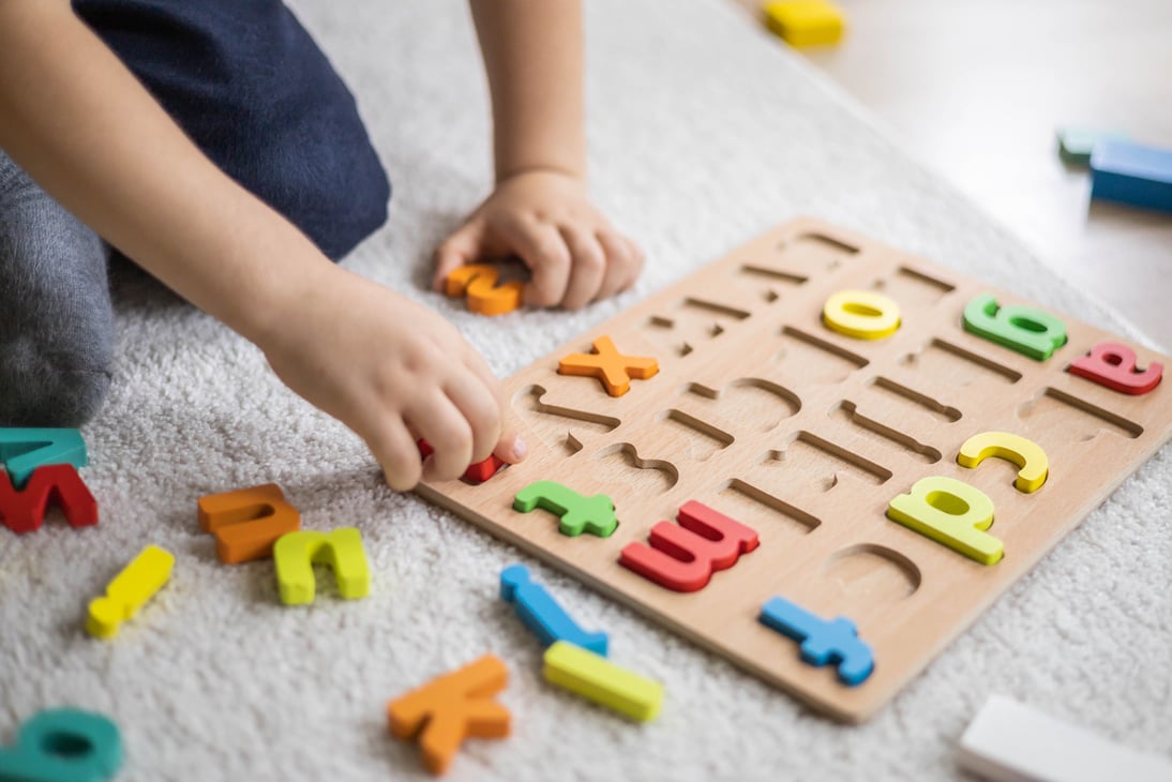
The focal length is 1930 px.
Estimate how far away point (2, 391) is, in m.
0.738
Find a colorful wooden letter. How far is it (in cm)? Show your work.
Location: (689, 549)
Endpoints: (624, 567), (755, 530)
Size in pixels = √((755 - 624)² + (567 - 530)²) = 136 px
True size ≈ 4.7 cm
Distance = focal length · true size / size in pixels = 1930 · 4.7 / 136 = 66.7 cm
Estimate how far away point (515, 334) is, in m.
0.827
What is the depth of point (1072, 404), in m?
0.760
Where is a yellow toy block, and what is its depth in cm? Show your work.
Location: (602, 681)
Endpoints: (545, 655), (659, 707)
Size in pixels = √((659 - 545)² + (707 - 655)²) = 125 px
True size ≈ 4.1 cm
Distance = focal length · true size / size in pixels = 1930 · 4.1 / 125 = 63.3 cm
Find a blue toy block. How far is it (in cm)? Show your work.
Location: (822, 640)
Endpoints: (763, 605), (873, 670)
Size in pixels = √((873 - 763)² + (670 - 605)²) = 128 px
True size ≈ 4.2 cm
Distance = focal length · true size / size in pixels = 1930 · 4.2 / 128 = 63.3 cm
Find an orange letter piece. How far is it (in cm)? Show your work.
Location: (248, 522)
Endpoints: (199, 525), (300, 513)
Size in pixels = √((300 - 199)² + (525 - 513)²) = 102 px
True size ≈ 3.6 cm
Distance = focal length · true size / size in pixels = 1930 · 3.6 / 102 = 68.1 cm
